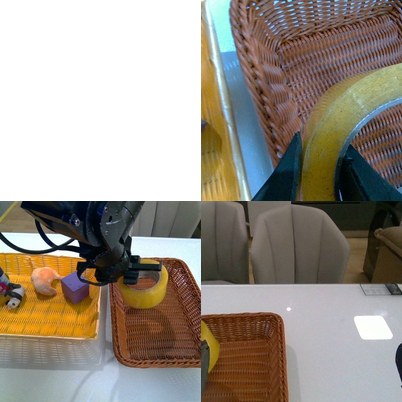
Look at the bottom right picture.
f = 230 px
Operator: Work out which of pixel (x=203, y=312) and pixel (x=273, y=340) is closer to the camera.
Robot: Pixel (x=273, y=340).
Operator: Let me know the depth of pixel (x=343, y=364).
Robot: Approximately 20.7 in.
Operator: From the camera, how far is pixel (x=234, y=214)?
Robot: Approximately 41.0 in.
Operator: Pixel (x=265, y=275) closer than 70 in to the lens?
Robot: Yes.
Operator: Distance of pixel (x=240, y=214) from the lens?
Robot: Approximately 41.4 in.
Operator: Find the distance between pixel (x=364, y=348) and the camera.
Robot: Approximately 22.7 in.
